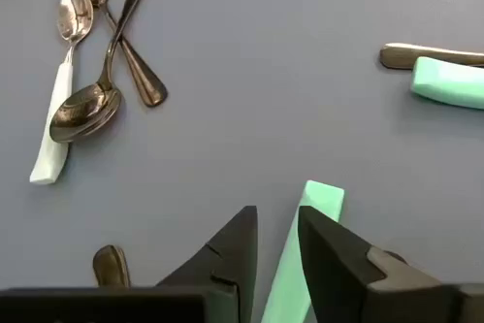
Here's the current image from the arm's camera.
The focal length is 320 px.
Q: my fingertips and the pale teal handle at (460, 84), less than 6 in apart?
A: Yes.
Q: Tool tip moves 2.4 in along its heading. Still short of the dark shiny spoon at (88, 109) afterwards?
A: Yes.
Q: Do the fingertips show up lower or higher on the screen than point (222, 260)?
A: Higher.
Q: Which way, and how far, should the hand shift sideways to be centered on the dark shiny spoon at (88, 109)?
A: 4.5 in left.
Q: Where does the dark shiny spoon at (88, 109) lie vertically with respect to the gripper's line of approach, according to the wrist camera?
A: 0.9 in up.
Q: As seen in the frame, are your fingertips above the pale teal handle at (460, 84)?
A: No.
